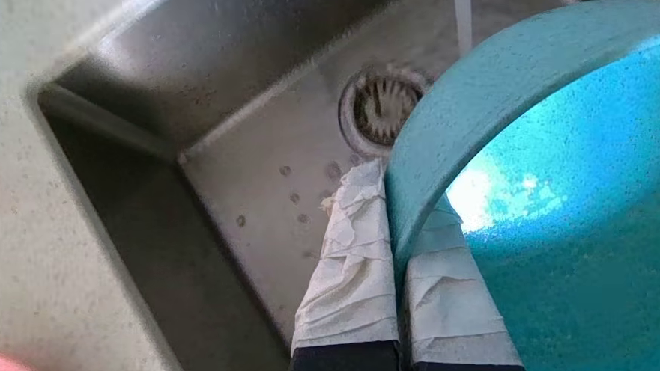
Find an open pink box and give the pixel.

not in this picture

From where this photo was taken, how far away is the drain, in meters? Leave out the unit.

0.538

